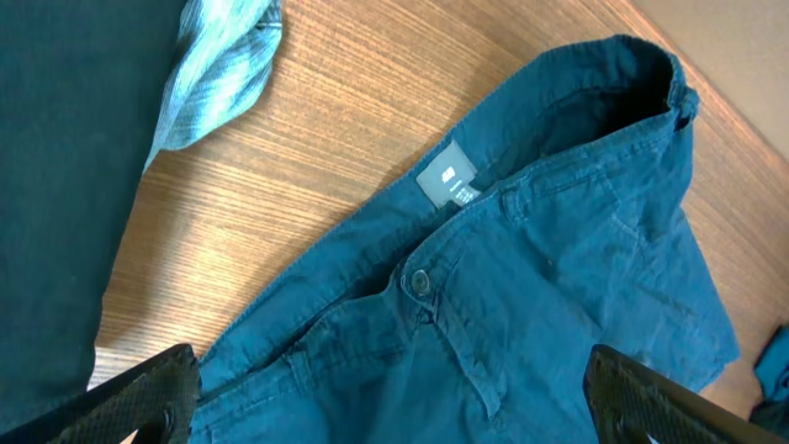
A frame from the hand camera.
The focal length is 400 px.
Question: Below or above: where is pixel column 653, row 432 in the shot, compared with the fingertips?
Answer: below

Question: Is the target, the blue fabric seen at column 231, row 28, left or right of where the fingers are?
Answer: left

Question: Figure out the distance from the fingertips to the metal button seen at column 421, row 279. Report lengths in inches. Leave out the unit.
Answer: 5.7

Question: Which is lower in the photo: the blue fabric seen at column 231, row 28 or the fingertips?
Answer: the fingertips

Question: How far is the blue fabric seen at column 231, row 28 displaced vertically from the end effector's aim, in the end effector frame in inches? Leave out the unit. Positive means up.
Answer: +2.8

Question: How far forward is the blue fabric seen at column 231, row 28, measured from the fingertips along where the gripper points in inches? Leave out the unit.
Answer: 4.8

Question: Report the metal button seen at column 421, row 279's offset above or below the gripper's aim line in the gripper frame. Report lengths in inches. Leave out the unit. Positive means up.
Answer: -2.5

